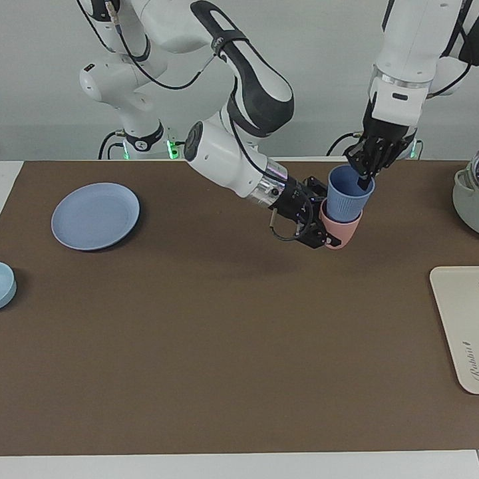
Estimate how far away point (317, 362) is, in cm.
88.6
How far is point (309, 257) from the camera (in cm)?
104.6
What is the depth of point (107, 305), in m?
0.96
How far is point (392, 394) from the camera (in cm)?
85.2
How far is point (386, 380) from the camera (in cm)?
86.7
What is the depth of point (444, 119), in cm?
193.4
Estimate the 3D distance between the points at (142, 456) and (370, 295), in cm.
59.8
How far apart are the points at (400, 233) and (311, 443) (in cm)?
57.7
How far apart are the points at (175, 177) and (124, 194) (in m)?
0.15
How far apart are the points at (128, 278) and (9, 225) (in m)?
0.38
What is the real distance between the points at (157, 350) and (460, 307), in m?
0.70
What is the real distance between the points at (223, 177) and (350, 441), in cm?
56.1
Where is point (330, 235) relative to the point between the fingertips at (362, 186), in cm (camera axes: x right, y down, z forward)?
-5.7, 9.0, 3.2
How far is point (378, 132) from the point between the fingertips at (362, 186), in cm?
14.0
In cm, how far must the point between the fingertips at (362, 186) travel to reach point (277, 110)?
21.8
